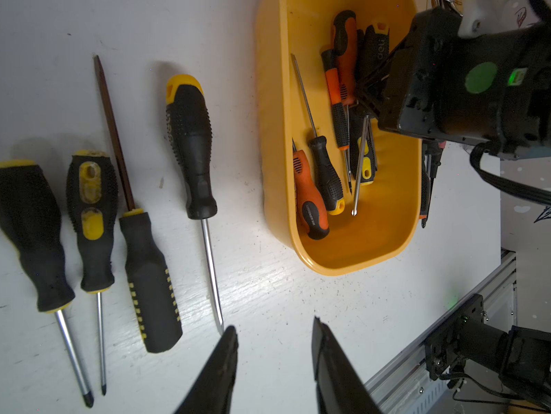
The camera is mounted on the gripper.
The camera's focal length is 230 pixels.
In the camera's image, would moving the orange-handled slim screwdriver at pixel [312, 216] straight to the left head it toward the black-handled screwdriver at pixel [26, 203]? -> yes
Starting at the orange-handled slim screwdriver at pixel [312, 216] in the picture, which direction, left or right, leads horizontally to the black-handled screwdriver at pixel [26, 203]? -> left
